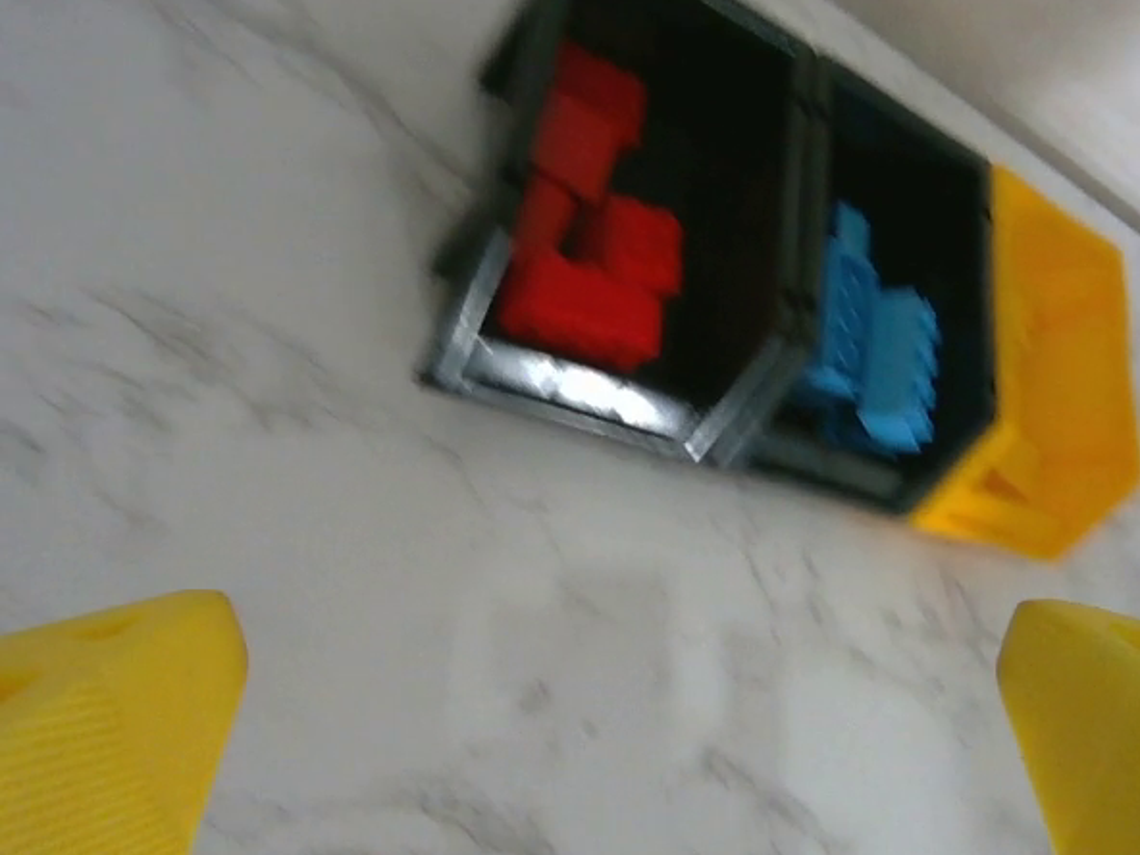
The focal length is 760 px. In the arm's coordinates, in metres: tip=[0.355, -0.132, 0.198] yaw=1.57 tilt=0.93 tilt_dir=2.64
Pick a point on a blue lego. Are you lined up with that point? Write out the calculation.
Blue lego: at (896, 403)
Spot straight below the gripper: (320, 612)
Gap right in the image ≈ 0.214 m
Gap up in the image ≈ 0.088 m
Image right, in the arm's axes = (cos(yaw), sin(yaw)) = (cos(1.57), sin(1.57)) = (0.001, 1.000)
Image up, in the arm's axes = (-sin(yaw), cos(yaw)) = (-1.000, 0.001)
Move = gap right × image right + gap up × image up = 0.214 × (0.001, 1.000) + 0.088 × (-1.000, 0.001) = (-0.088, 0.214) m
New position = tip + move = (0.355, -0.132) + (-0.088, 0.214) = (0.267, 0.082) m
Length of the move = √((-0.088)² + 0.214²) = 0.231 m
Lined up (within 0.02 m)? 0.231 ≥ 0.02, so no
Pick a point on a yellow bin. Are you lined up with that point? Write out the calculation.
Yellow bin: at (1054, 463)
Spot straight below the gripper: (320, 612)
Gap right in the image ≈ 0.372 m
Gap up in the image ≈ 0.081 m
Image right, in the arm's axes = (cos(yaw), sin(yaw)) = (cos(1.57), sin(1.57)) = (0.001, 1.000)
Image up, in the arm's axes = (-sin(yaw), cos(yaw)) = (-1.000, 0.001)
Move = gap right × image right + gap up × image up = 0.372 × (0.001, 1.000) + 0.081 × (-1.000, 0.001) = (-0.081, 0.372) m
New position = tip + move = (0.355, -0.132) + (-0.081, 0.372) = (0.274, 0.240) m
Length of the move = √((-0.081)² + 0.372²) = 0.381 m
Lined up (within 0.02 m)? 0.381 ≥ 0.02, so no
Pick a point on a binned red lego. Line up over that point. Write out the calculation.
Binned red lego: at (630, 239)
Spot straight below the gripper: (320, 612)
Gap right in the image ≈ 0.092 m
Gap up in the image ≈ 0.141 m
Image right, in the arm's axes = (cos(yaw), sin(yaw)) = (cos(1.57), sin(1.57)) = (0.001, 1.000)
Image up, in the arm's axes = (-sin(yaw), cos(yaw)) = (-1.000, 0.001)
Move = gap right × image right + gap up × image up = 0.092 × (0.001, 1.000) + 0.141 × (-1.000, 0.001) = (-0.141, 0.092) m
New position = tip + move = (0.355, -0.132) + (-0.141, 0.092) = (0.214, -0.040) m
Length of the move = √((-0.141)² + 0.092²) = 0.168 m
Already lined up (within 0.02 m)? 0.168 ≥ 0.02, so no
